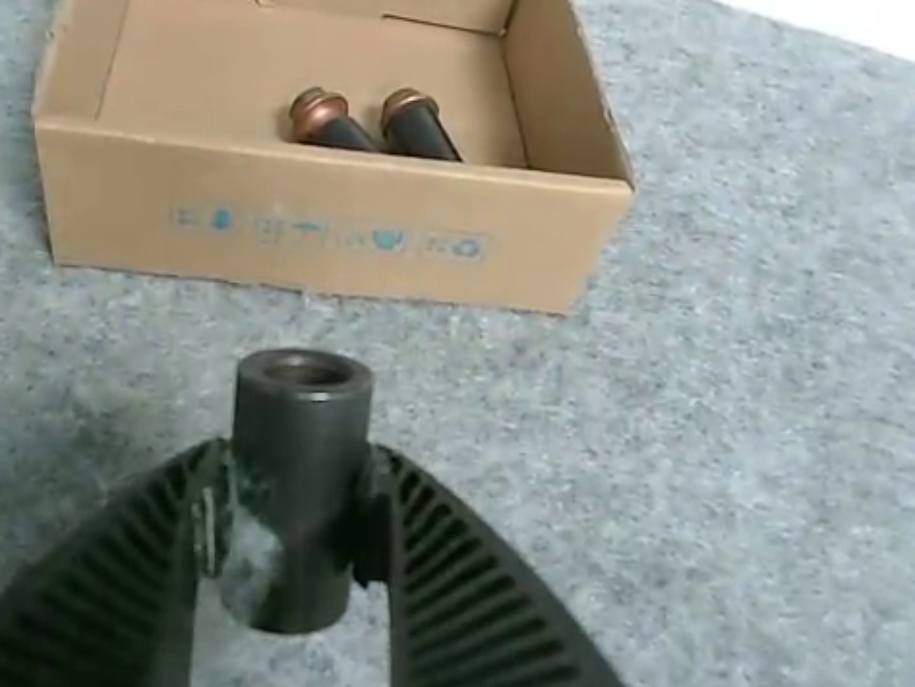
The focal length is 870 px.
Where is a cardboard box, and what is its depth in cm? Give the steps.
Location: (320, 235)
Opposite edges: (47, 49), (609, 108)
Apparent size = sqrt((609 - 47)^2 + (108 - 49)^2) = 565 px
Real size ≈ 15.4 cm
Distance from the camera = focal length * real size / apparent size = 870 * 15.4 / 565 = 23.7 cm
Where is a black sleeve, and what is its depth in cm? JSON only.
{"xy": [302, 409], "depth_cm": 11.7}
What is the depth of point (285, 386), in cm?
11.9
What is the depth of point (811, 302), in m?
0.282
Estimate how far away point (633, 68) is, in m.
0.357
